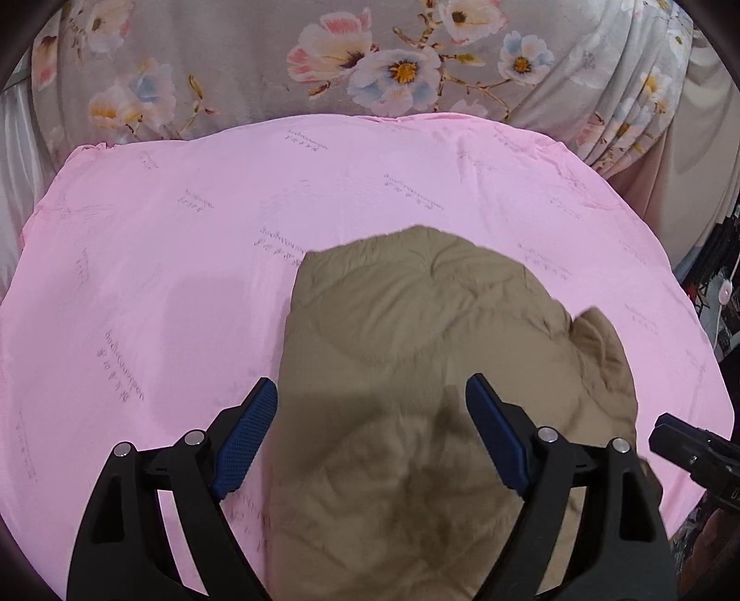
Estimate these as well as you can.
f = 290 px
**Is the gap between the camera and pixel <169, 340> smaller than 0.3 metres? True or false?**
True

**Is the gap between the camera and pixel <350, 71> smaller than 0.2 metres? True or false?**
False

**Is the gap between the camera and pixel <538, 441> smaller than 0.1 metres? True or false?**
True

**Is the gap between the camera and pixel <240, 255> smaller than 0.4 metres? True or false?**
True

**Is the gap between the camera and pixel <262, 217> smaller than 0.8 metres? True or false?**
True

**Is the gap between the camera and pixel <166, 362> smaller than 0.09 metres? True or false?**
False

